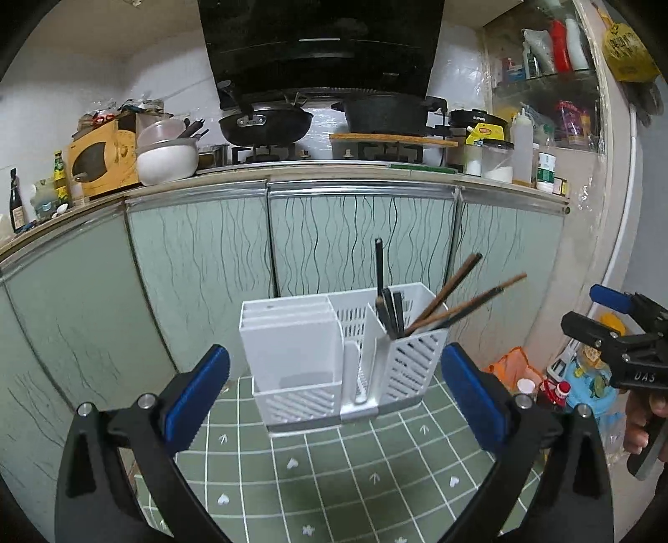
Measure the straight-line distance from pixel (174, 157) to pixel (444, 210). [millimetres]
around 698 millimetres
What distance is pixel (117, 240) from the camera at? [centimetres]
around 53.5 centimetres
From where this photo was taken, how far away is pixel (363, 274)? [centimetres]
around 64.4 centimetres
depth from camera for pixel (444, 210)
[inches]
around 22.5 inches
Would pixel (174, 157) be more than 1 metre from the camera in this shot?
no
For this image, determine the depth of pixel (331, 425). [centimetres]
around 32.5 centimetres
